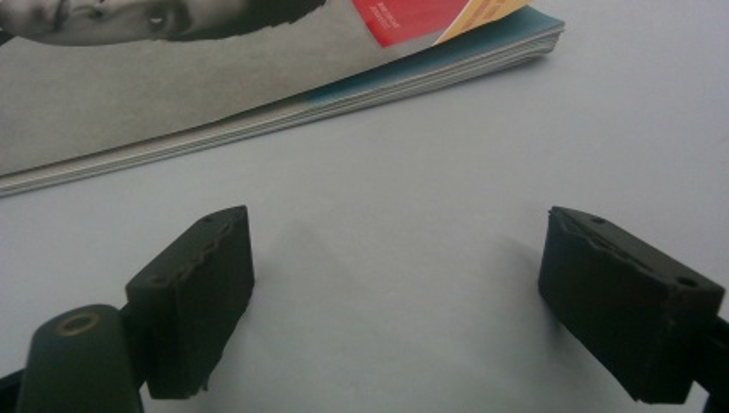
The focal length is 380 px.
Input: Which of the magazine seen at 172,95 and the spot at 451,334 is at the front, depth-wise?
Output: spot at 451,334
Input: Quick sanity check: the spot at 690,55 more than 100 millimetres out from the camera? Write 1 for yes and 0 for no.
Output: 1
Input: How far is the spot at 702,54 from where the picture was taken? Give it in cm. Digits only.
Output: 14.4
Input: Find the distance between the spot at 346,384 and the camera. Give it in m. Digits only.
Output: 0.092
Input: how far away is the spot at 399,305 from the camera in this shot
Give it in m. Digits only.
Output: 0.100
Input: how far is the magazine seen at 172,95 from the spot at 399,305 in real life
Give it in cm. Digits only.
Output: 10.9
